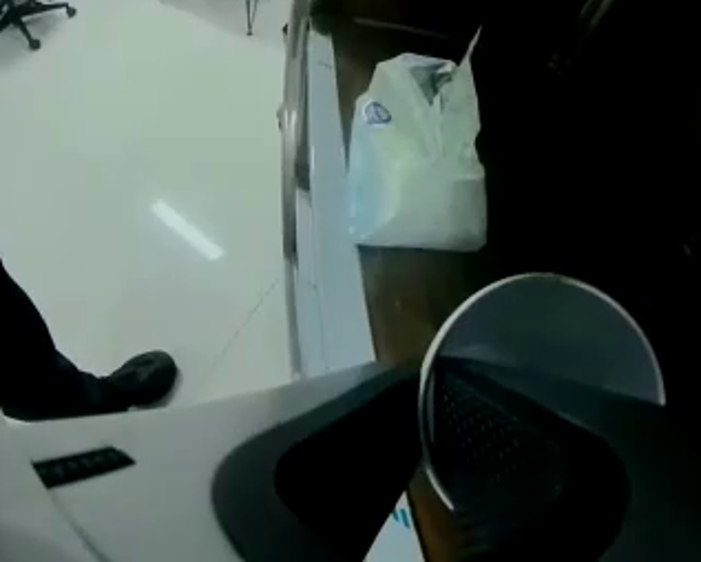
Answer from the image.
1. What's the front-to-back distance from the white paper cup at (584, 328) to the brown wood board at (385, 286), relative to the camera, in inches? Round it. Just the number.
3
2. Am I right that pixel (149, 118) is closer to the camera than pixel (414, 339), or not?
No.
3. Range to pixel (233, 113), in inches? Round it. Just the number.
51
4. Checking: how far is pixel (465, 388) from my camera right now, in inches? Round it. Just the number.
4
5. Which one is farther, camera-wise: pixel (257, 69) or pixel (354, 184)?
pixel (257, 69)
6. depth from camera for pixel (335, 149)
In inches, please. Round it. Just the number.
9
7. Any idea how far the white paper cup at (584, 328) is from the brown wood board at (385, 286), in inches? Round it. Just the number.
4
